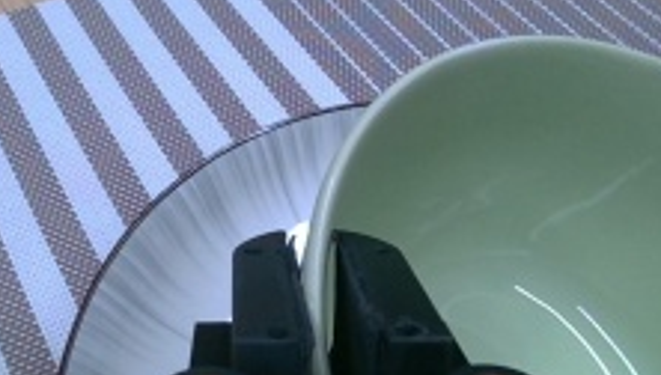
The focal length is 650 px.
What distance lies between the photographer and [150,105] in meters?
0.221

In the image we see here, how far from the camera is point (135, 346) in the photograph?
5.79 inches

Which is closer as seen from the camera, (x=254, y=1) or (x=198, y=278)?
(x=198, y=278)

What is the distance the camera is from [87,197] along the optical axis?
194 millimetres

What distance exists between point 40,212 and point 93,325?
6.6 centimetres

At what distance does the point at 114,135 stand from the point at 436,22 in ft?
0.440

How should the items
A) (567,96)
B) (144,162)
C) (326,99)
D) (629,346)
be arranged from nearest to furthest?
(567,96) < (629,346) < (144,162) < (326,99)

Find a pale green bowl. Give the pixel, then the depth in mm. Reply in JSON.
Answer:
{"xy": [582, 272], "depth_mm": 165}

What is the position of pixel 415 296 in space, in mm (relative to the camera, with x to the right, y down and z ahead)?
(10, 13, 80)

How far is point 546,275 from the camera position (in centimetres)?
16.8

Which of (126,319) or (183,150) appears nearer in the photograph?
(126,319)

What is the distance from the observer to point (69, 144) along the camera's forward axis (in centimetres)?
20.6

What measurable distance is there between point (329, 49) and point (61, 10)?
10.4 centimetres

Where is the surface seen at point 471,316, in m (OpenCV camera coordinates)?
(0.035, 0.033, 0.167)

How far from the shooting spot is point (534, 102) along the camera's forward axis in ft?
0.456

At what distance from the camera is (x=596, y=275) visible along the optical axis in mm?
163

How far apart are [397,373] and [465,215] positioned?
9.5 cm

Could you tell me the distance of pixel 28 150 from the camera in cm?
20.2
